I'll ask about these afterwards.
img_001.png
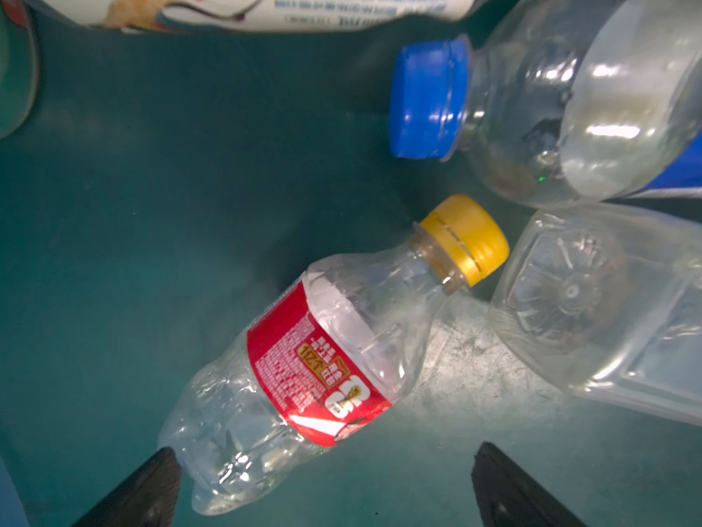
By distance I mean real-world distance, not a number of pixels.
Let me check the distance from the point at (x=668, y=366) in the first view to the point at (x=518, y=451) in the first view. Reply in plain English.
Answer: approx 4.3 inches
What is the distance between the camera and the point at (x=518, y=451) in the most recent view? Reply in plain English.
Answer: It's roughly 7.0 inches from the lens.
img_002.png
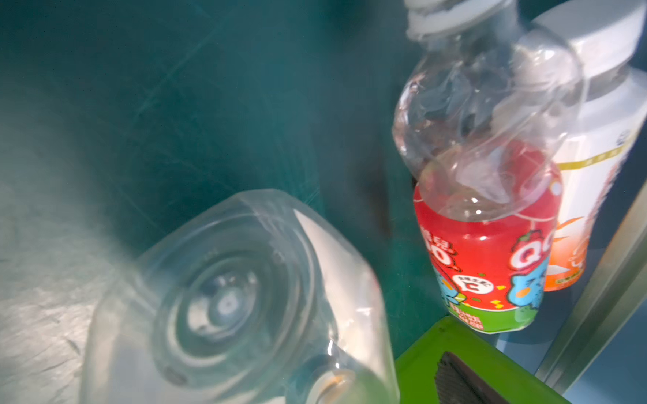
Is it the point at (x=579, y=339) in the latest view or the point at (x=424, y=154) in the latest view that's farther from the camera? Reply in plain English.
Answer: The point at (x=579, y=339) in the latest view is more distant.
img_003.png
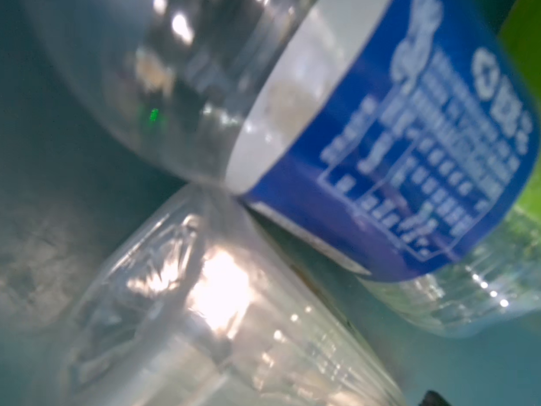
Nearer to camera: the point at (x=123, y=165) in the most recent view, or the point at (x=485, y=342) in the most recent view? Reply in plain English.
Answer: Going with the point at (x=123, y=165) in the most recent view.
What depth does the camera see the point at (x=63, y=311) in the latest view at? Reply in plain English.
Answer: Roughly 3.7 inches.
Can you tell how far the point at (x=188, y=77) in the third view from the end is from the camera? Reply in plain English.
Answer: It's 5.0 inches away.
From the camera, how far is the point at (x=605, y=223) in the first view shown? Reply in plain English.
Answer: Roughly 4.2 inches from the viewpoint.
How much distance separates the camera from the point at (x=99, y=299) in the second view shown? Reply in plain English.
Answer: About 3.3 inches from the camera.
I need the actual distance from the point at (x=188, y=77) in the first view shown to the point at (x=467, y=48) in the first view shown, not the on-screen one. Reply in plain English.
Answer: Around 4.4 inches, point to point.
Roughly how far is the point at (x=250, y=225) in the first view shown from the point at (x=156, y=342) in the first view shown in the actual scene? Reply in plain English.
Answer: I'd say 3.4 inches.
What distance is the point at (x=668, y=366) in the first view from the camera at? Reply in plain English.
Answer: Depth: 3.8 inches.
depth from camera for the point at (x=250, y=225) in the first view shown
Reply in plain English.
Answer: The camera is 5.6 inches from the point at (x=250, y=225) in the first view shown.
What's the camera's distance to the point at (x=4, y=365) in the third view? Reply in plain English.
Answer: Approximately 3.7 inches.
